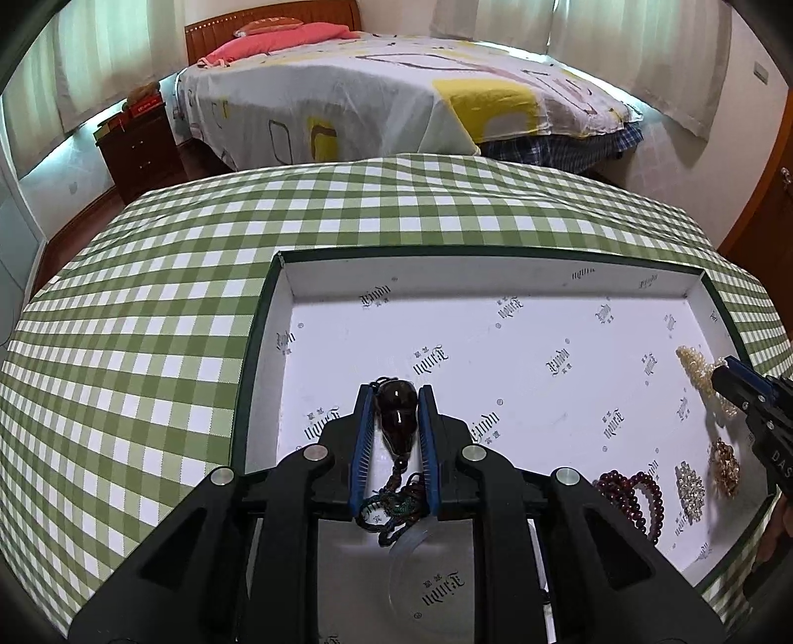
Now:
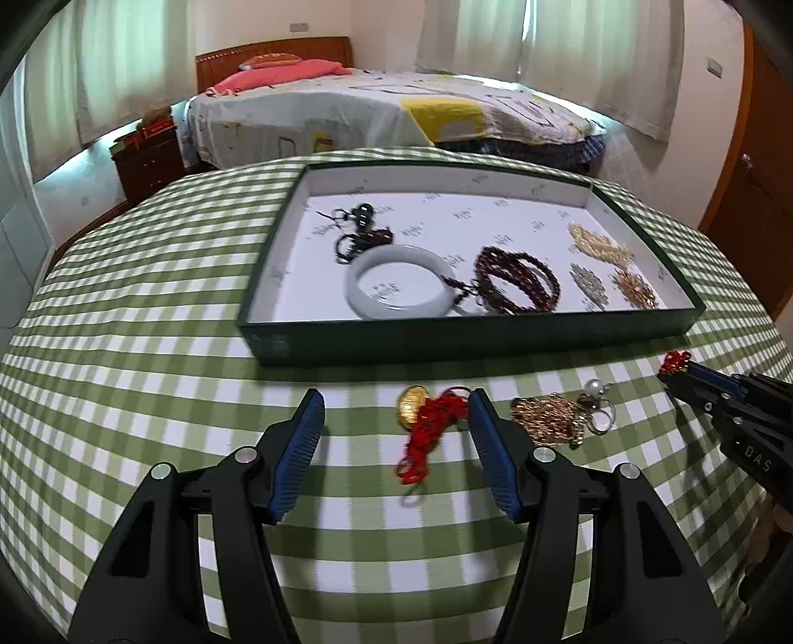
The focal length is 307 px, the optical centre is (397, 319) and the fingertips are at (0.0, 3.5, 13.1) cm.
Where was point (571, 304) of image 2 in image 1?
[668, 537]
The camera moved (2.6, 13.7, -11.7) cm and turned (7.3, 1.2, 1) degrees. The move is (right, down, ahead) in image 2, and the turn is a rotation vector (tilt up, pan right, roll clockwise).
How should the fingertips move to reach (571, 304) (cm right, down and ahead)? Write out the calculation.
In image 1: (668, 537)
Lens distortion: too large to triangulate
Depth by eye ≈ 19.2 cm
Right of the camera ≈ 12.4 cm
Down from the camera ≈ -1.1 cm
Offset = (right, down, depth) − fingertips = (12.4, -1.1, 19.2) − (0.0, 3.5, 13.1) = (12.4, -4.6, 6.1) cm
Would the fingertips close on that exact spot? no
